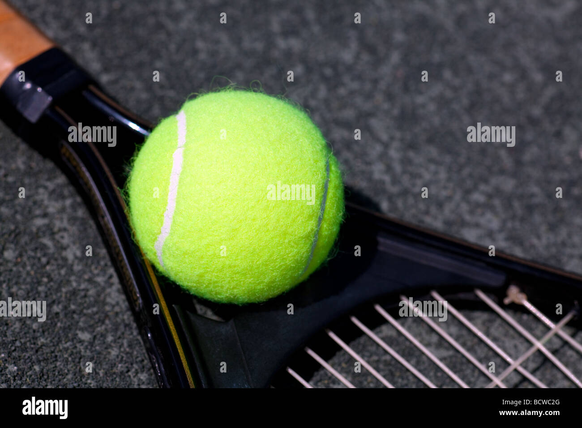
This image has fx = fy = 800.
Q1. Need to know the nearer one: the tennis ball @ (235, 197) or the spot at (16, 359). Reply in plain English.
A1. It's the tennis ball @ (235, 197).

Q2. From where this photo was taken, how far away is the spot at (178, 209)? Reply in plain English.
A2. I'd estimate 24.6 cm.

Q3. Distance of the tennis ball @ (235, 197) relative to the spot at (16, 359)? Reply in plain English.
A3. Looks like 10.5 cm.

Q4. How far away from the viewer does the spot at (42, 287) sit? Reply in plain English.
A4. 29.7 cm from the camera.

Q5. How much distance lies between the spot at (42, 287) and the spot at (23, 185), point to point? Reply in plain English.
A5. I get 4.4 cm.

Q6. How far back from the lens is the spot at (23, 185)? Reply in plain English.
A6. I'd estimate 31.3 cm.

